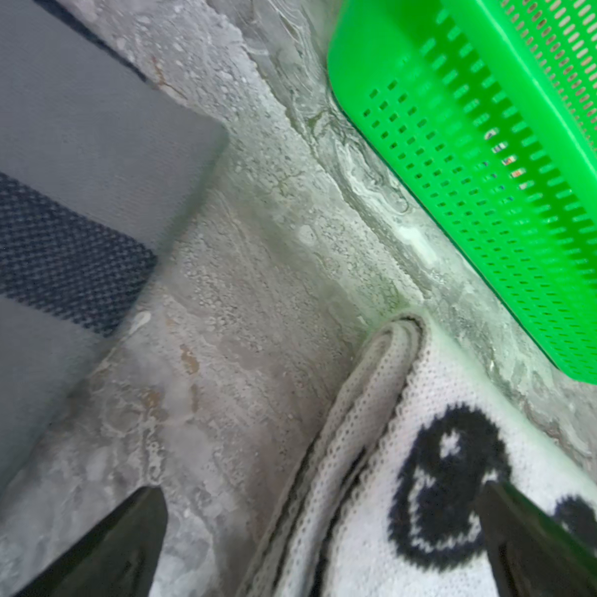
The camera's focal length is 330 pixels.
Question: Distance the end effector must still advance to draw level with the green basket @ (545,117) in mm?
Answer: 69 millimetres

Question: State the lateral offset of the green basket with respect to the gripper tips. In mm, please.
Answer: 77 millimetres to the right

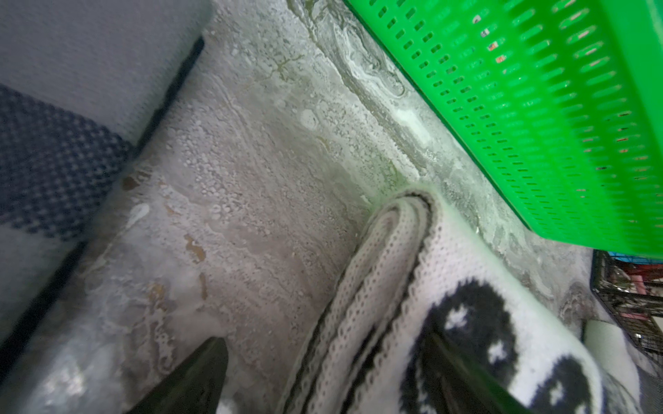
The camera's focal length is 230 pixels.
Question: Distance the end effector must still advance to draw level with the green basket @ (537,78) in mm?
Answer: 62 millimetres

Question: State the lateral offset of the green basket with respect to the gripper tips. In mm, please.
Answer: 100 millimetres to the right

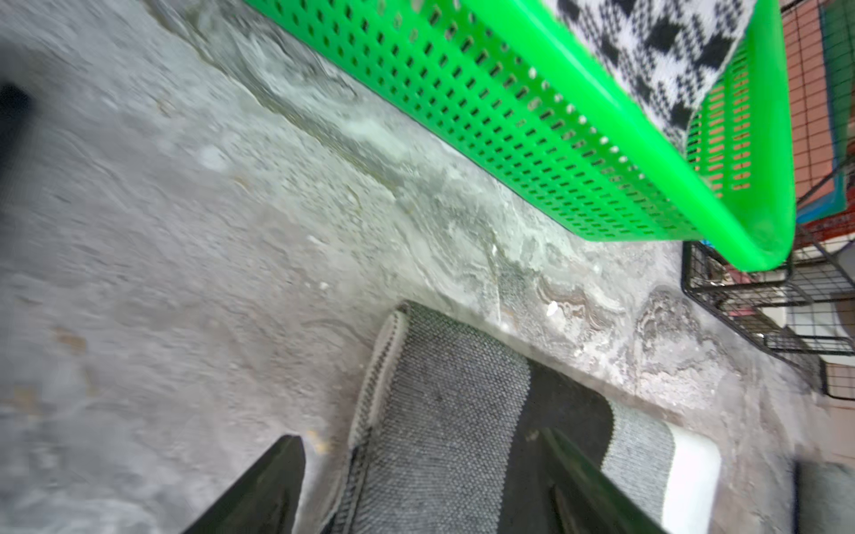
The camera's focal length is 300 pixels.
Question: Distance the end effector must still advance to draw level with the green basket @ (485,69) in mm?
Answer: 76 millimetres

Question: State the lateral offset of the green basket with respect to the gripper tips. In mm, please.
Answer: 26 millimetres to the right

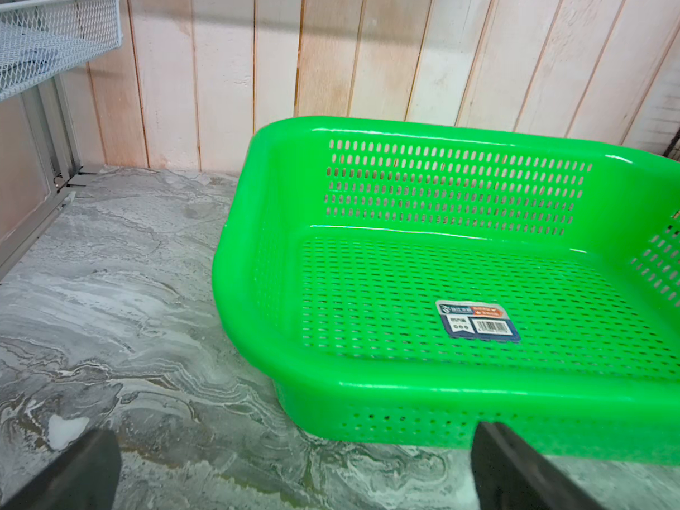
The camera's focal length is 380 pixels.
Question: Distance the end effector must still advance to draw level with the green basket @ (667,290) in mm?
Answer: 181 millimetres

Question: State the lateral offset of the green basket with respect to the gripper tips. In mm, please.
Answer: 296 millimetres to the right

